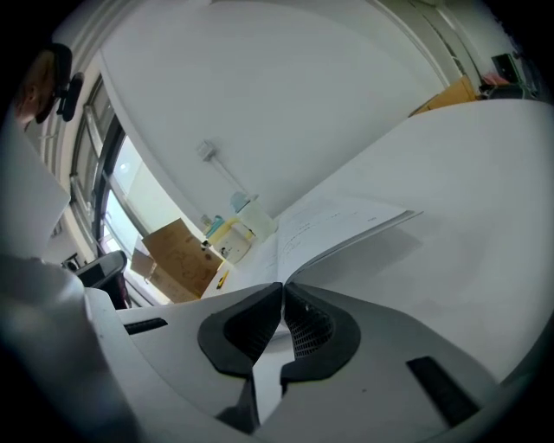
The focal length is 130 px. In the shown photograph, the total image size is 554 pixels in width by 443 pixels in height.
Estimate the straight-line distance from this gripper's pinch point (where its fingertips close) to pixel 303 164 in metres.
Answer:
0.62

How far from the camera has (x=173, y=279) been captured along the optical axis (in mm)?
516

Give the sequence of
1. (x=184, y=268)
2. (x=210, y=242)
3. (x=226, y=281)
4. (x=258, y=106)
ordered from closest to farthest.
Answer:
(x=226, y=281), (x=210, y=242), (x=258, y=106), (x=184, y=268)

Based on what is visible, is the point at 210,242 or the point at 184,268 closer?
the point at 210,242

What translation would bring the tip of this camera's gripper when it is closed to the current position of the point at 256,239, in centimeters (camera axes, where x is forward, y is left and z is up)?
(42.4, 8.9, -3.0)

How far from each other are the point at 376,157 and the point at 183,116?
93.6 cm

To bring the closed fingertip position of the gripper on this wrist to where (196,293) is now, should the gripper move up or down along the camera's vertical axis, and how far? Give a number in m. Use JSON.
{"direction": "down", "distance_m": 0.335}

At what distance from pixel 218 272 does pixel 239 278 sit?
11.40 inches

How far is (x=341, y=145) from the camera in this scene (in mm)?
578

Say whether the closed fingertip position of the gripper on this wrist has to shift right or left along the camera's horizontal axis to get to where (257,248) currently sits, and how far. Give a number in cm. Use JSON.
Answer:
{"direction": "left", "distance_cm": 7.0}

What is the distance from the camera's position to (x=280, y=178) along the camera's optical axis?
64.2 cm

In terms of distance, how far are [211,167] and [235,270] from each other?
0.54 m

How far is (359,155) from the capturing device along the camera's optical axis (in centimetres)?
46.2

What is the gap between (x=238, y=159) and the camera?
613 mm

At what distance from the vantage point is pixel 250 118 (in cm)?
54.4

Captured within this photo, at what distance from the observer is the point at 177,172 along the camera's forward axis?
0.62m

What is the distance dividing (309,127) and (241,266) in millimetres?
682

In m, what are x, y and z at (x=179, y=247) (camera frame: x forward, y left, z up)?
(0.647, 0.586, -0.168)

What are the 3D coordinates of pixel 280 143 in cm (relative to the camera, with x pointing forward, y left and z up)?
(58.5, -0.1, 37.1)

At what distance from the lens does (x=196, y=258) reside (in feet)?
2.32

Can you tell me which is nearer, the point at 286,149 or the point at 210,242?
the point at 210,242

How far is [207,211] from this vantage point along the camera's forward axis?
2.306ft

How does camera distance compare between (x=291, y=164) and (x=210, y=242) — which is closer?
(x=210, y=242)

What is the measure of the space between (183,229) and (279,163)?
731 mm

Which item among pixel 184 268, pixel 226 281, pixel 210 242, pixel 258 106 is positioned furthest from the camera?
pixel 184 268

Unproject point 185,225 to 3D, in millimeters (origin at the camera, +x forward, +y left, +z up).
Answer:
(780, 642, -43)

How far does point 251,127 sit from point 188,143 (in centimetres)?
36.7
